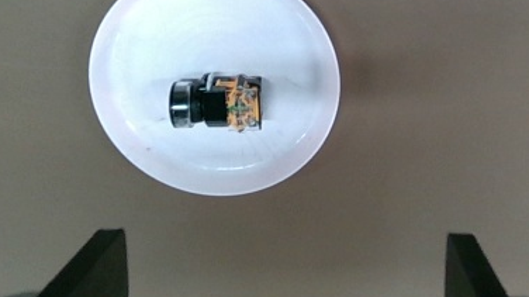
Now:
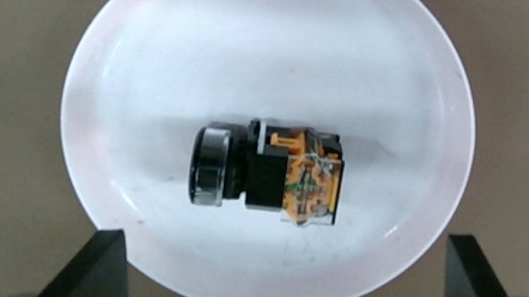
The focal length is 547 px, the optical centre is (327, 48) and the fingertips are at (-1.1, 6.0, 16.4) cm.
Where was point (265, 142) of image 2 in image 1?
[211, 85]
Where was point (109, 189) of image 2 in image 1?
[125, 128]
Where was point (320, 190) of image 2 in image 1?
[248, 109]
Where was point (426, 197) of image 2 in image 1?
[320, 109]
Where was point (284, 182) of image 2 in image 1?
[226, 106]
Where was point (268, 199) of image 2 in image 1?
[217, 118]
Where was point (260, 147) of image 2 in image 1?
[208, 87]
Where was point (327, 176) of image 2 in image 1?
[250, 99]
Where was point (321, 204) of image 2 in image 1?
[251, 118]
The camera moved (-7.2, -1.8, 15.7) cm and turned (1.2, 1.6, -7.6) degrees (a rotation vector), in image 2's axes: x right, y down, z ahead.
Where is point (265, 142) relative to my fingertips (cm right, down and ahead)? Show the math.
In image 1: (211, 85)
Lens distortion: small
Corrected for the turn = (211, 85) rotated by (-1.2, -1.6, 7.6) degrees = (190, 80)
Shift in x = 190 - 265 = -75 px
Pixels from centre = 190 - 327 = -137 px
Depth = (focal length * move right - pixels from centre * move ahead) / shift = (547 * (-7.2) - (-137) * 15.7) / (-75) = (-3938.4 - (-2150.9)) / (-75) = -1787.5 / (-75) = 23.8 cm
Right of the camera = (x - centre x) * depth / focal length = (265 - 327) * 23.8 / 547 = -2.7 cm
Down from the camera = (y - centre y) * depth / focal length = (142 - 48) * 23.8 / 547 = 4.1 cm
From the fingertips = (right, down, depth) - fingertips = (-2.7, 4.1, 23.8) - (-1.1, 6.0, 16.4) = (-1.6, -1.9, 7.4) cm
Between the fingers? no
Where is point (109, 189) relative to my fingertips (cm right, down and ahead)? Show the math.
In image 1: (125, 128)
Lens distortion: small
Corrected for the turn = (125, 128) rotated by (-1.2, -1.6, 7.6) degrees = (97, 112)
Shift in y = 112 - 189 = -77 px
Pixels from centre = 112 - 48 = 64 px
Depth = (focal length * move down - pixels from centre * move ahead) / shift = (547 * (-1.8) - 64 * 15.7) / (-77) = (-984.6 - 1004.8) / (-77) = -1989.4 / (-77) = 25.8 cm
Right of the camera = (x - centre x) * depth / focal length = (109 - 327) * 25.8 / 547 = -10.3 cm
Down from the camera = (y - centre y) * depth / focal length = (189 - 48) * 25.8 / 547 = 6.7 cm
From the fingertips = (right, down, depth) - fingertips = (-10.3, 6.7, 25.8) - (-1.1, 6.0, 16.4) = (-9.2, 0.7, 9.4) cm
Between the fingers? no
